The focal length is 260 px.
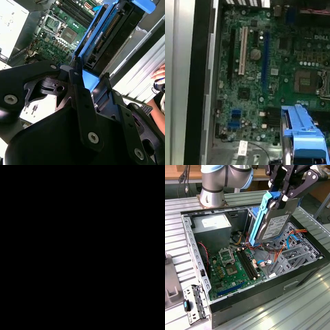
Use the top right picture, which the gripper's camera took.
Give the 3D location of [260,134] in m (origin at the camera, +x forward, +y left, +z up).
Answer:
(0.484, -0.025, -0.097)

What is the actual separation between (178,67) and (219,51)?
89 millimetres

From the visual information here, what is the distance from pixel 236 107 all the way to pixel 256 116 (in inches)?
1.60

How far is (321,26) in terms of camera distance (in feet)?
1.472

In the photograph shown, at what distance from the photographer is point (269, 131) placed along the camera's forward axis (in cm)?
48.1

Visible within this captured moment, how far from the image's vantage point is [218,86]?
0.488 meters

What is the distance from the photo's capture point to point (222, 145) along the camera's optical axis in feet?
1.631

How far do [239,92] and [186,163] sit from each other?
181 millimetres

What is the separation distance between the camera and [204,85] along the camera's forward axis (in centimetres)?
33.2

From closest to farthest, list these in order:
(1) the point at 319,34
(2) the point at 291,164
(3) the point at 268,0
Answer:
(2) the point at 291,164 → (3) the point at 268,0 → (1) the point at 319,34

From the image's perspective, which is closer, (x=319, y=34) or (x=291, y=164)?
(x=291, y=164)

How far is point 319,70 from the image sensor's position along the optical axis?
18.31 inches

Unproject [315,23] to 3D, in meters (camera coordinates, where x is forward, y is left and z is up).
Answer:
(0.421, -0.114, 0.100)

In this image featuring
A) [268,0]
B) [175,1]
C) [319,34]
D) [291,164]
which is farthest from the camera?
[175,1]

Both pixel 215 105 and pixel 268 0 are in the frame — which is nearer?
pixel 268 0

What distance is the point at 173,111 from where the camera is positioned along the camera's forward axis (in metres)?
0.516

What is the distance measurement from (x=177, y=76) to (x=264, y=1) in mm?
218

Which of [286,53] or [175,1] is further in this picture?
[175,1]

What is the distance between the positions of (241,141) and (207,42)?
19.2 centimetres

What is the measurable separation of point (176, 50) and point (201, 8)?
204mm

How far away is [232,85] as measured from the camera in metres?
0.485

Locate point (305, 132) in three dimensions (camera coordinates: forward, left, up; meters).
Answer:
(0.153, -0.035, -0.030)

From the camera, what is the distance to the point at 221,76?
486 millimetres
